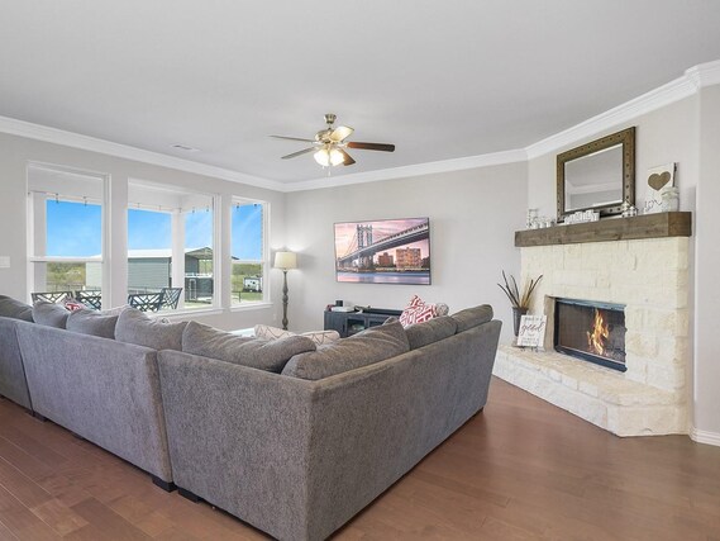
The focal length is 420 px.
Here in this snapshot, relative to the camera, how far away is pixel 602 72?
3.12 meters

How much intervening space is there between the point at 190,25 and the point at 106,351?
6.44 feet

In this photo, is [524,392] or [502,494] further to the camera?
[524,392]

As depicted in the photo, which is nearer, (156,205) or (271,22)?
(271,22)

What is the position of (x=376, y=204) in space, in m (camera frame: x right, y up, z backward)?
(0.24, 0.97, -6.26)

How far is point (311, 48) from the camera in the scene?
8.80 feet

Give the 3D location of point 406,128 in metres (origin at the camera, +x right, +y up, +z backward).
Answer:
(0.46, 1.42, -4.27)

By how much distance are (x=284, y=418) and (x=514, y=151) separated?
4.49 meters

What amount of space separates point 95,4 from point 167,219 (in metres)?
4.24

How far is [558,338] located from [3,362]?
5.33 metres

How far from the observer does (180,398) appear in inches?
84.4

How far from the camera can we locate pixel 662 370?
10.9ft

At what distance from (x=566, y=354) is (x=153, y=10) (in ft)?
14.7

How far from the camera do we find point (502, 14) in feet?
7.74

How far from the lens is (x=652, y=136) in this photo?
3.59 metres

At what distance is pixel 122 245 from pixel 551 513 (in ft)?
16.1

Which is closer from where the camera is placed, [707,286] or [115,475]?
[115,475]

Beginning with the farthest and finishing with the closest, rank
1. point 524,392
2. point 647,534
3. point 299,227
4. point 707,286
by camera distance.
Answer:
1. point 299,227
2. point 524,392
3. point 707,286
4. point 647,534

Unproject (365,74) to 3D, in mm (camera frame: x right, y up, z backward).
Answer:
(33, 1410, -3046)

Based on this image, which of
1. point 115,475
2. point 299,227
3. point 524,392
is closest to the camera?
point 115,475

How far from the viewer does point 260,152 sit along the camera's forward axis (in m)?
5.13

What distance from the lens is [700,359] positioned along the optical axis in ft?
10.3

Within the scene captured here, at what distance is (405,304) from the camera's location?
19.8ft
